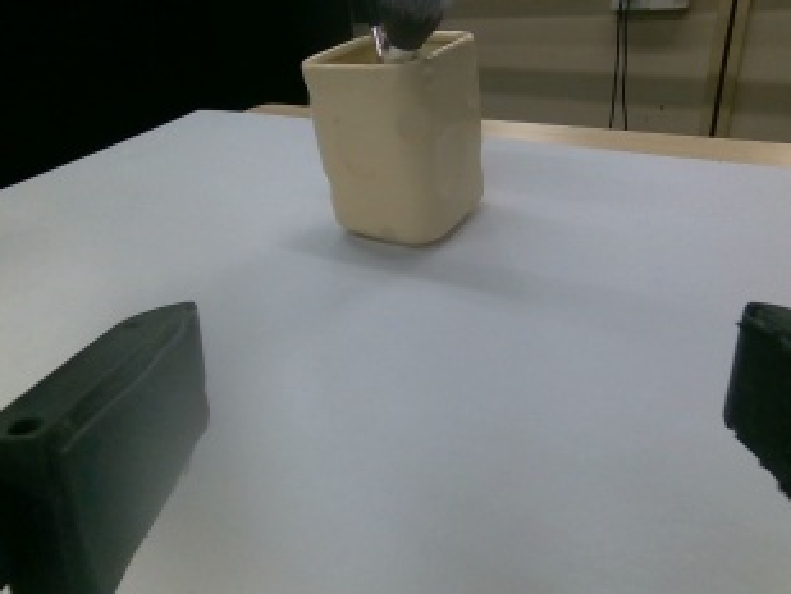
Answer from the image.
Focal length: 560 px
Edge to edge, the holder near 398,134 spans 10 cm.
